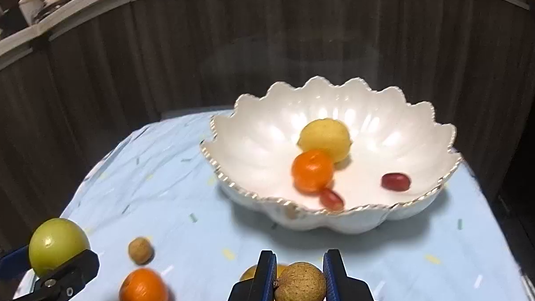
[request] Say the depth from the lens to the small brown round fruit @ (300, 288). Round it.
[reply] 10 centimeters
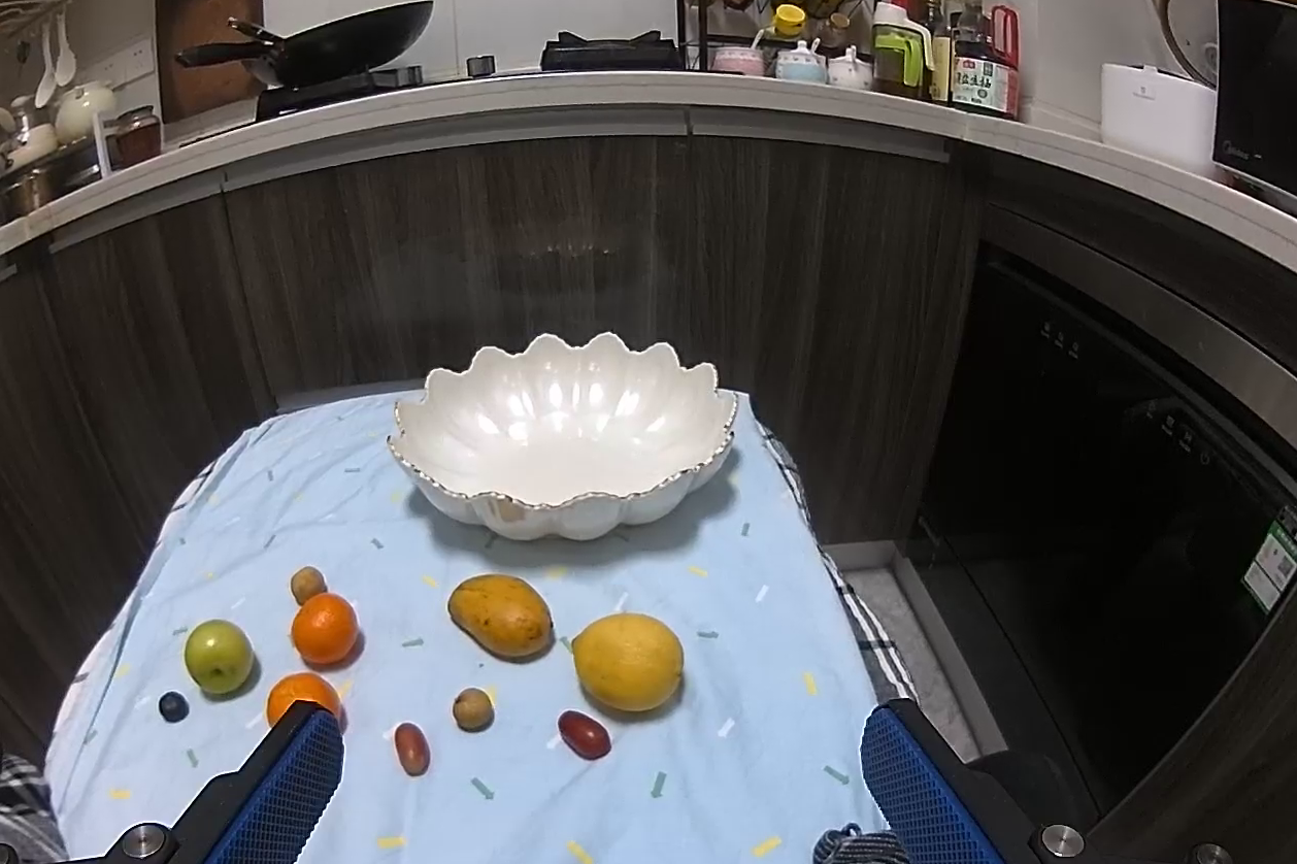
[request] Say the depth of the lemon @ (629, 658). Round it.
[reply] 33 centimeters
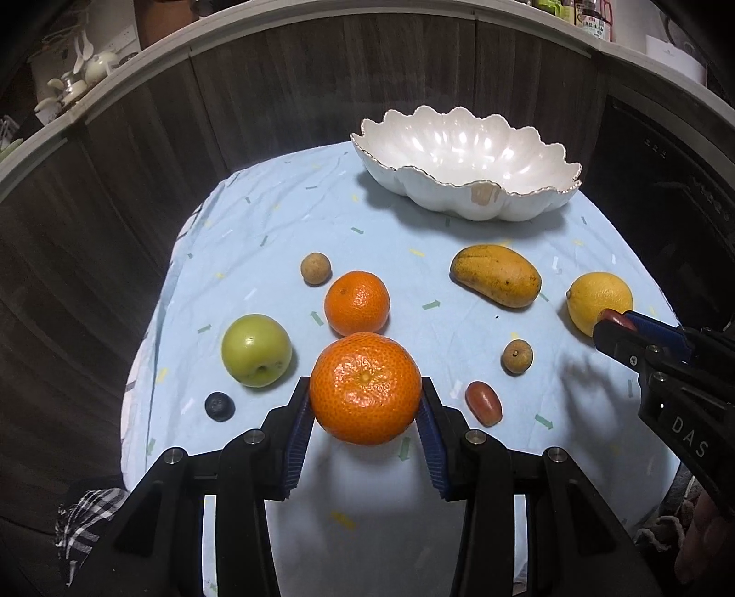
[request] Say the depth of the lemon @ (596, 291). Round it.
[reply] 16 centimeters
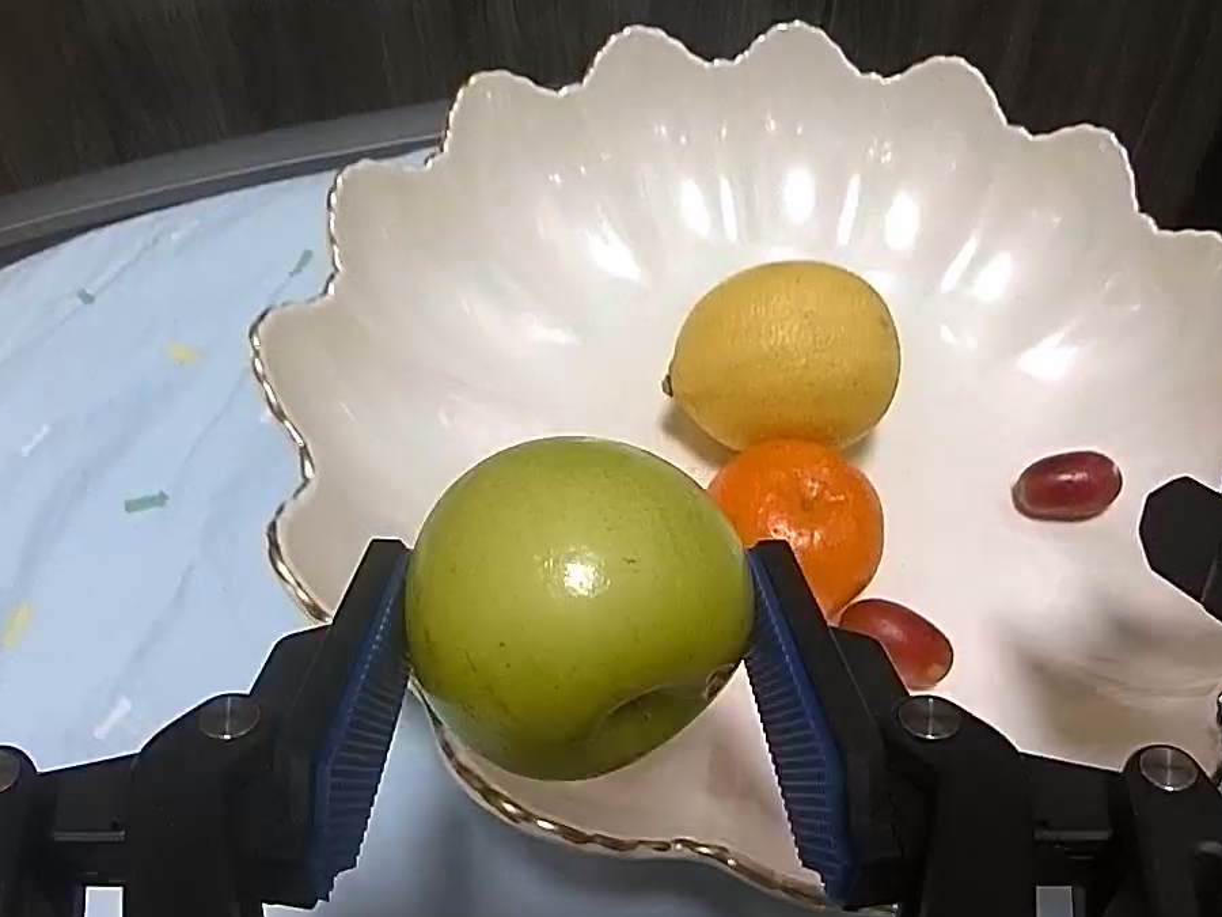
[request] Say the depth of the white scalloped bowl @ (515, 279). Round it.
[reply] 27 centimeters
